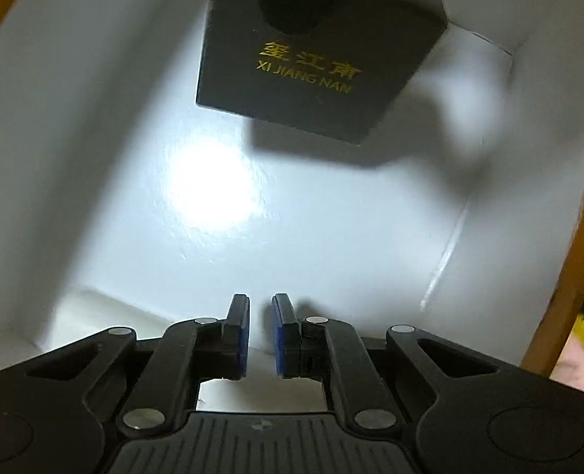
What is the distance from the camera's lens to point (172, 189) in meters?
0.182

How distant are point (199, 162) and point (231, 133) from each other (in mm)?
21

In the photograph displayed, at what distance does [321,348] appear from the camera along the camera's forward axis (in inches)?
4.13

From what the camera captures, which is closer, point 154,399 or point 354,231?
point 154,399

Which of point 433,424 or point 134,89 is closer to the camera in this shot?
point 433,424

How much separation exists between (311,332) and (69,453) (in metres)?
0.075

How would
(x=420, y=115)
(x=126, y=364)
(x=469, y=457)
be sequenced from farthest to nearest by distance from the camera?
(x=420, y=115) > (x=126, y=364) > (x=469, y=457)

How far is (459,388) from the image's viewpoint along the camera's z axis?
2.71 inches

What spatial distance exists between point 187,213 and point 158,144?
0.038 m

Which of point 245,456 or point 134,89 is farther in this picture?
point 134,89

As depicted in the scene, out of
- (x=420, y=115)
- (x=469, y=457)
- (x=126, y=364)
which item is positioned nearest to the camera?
(x=469, y=457)

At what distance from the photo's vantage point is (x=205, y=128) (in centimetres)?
18.2

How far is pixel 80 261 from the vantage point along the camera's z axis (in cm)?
18.3

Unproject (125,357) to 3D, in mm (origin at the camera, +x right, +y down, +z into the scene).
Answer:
(-39, 30, 86)

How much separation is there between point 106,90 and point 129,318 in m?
0.119

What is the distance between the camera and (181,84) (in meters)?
0.182

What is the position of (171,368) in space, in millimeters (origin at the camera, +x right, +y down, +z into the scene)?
(-26, 29, 80)

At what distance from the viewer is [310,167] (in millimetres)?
179

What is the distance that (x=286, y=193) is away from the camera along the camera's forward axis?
180 millimetres

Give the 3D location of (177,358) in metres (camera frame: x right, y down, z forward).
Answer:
(-0.025, 0.028, 0.084)

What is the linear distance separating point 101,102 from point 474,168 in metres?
0.194

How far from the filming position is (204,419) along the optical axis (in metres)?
0.062

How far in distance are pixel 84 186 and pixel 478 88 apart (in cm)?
20.9
